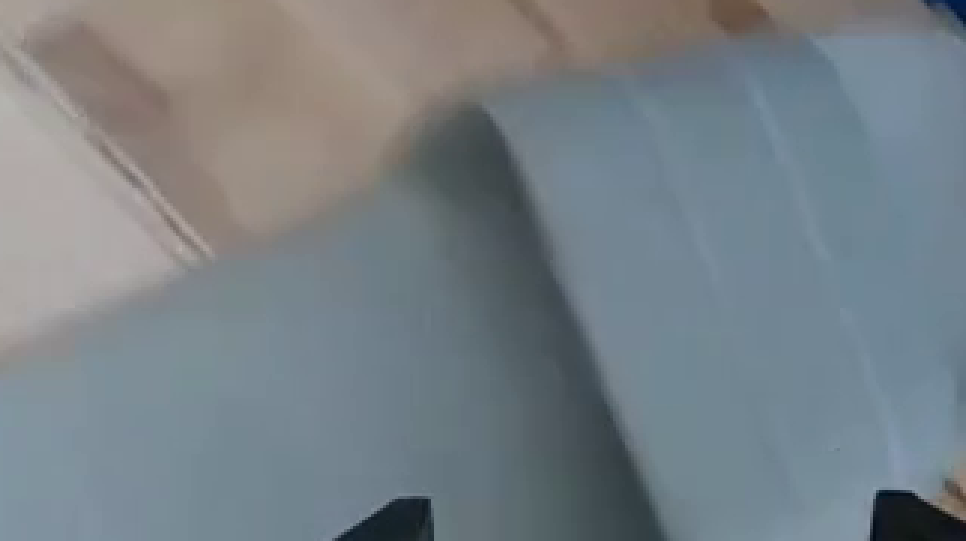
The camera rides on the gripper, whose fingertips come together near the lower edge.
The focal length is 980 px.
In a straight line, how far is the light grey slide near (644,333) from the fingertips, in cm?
6.0 centimeters.
